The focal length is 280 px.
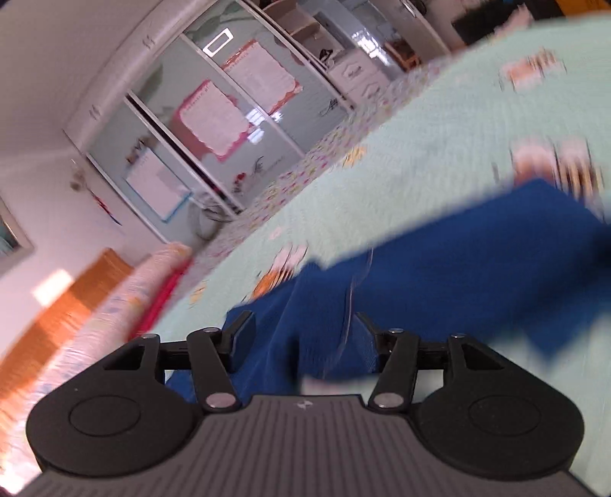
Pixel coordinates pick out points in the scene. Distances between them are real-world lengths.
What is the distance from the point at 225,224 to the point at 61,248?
1428mm

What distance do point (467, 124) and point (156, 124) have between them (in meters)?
2.461

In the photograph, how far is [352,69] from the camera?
6.329ft

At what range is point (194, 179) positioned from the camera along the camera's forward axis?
7.444 ft

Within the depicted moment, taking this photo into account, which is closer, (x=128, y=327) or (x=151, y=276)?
(x=128, y=327)

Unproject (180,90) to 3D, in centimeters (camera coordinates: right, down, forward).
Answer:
(-105.5, -133.0, 194.0)

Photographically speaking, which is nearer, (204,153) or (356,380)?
(356,380)

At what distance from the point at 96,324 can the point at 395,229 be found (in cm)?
117.2

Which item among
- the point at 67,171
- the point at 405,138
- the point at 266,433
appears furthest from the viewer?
the point at 67,171

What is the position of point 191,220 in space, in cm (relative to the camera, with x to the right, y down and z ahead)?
(-104.0, -27.1, 241.5)

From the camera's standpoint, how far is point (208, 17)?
1687mm

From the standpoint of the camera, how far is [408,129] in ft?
1.650

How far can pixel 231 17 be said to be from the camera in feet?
5.620

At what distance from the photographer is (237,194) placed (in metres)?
2.346

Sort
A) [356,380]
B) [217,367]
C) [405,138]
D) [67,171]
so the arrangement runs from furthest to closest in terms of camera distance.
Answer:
[67,171] > [405,138] > [356,380] > [217,367]

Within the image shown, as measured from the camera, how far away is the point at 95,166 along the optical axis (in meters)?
2.115

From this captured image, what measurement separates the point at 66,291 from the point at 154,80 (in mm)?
1826

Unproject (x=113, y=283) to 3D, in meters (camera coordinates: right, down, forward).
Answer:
(-1.240, 0.211, 1.513)

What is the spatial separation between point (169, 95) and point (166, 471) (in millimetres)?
2598

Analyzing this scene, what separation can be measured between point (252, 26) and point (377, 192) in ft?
7.505

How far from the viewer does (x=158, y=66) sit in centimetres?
182.4

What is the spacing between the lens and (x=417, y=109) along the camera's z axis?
21.94 inches

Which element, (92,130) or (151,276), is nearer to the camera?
(151,276)
